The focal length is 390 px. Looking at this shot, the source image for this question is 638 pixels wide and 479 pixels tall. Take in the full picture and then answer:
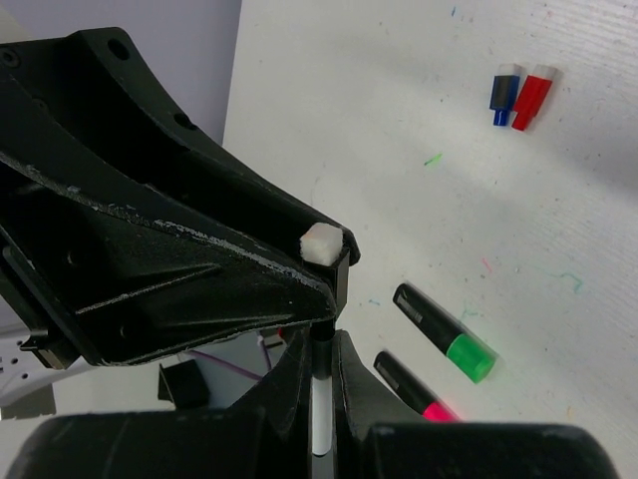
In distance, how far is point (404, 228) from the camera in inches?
14.37

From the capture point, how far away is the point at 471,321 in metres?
0.322

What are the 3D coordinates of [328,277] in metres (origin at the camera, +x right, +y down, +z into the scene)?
(0.000, 0.010, 0.122)

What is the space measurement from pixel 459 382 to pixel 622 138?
0.224 meters

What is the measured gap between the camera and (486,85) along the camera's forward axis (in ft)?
0.918

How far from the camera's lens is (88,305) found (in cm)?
12.0

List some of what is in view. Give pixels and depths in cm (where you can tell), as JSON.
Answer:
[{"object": "loose red cap", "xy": [533, 97], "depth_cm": 24.7}, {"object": "thin white pen", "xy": [319, 409]}, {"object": "loose blue cap", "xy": [503, 95], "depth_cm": 26.2}]

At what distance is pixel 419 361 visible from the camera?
14.75 inches

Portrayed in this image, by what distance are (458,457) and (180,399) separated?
3.223 feet

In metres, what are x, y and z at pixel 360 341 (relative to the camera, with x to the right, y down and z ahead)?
(0.037, 0.108, 0.441)

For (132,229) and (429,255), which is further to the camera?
(429,255)

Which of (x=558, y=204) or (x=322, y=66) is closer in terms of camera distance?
(x=558, y=204)

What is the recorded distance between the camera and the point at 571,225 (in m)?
0.250

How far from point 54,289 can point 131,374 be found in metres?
1.015

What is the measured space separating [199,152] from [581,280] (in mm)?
245

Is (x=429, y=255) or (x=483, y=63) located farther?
(x=429, y=255)

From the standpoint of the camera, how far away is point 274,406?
7.5 cm

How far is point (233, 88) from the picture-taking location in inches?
23.50
